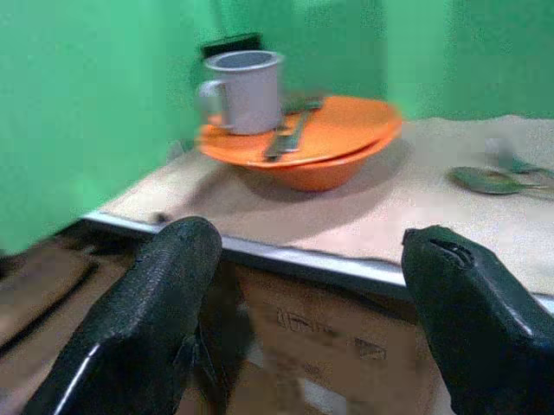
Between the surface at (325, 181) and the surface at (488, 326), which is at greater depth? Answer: the surface at (325, 181)
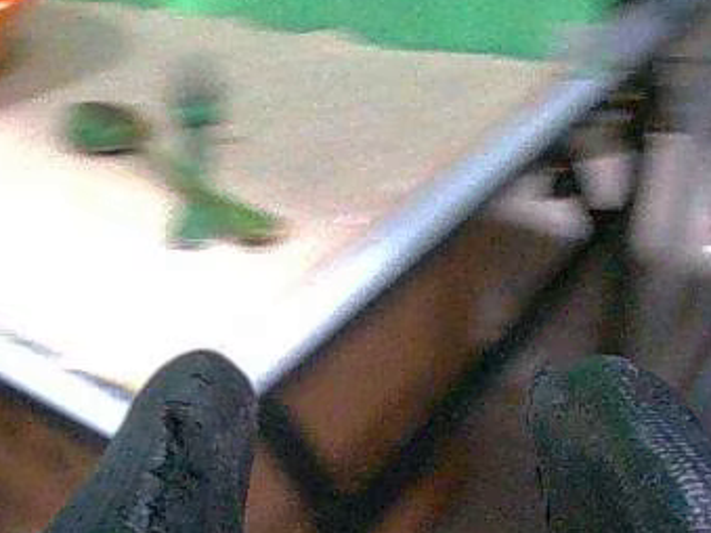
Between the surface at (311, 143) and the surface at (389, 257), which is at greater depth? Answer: the surface at (311, 143)
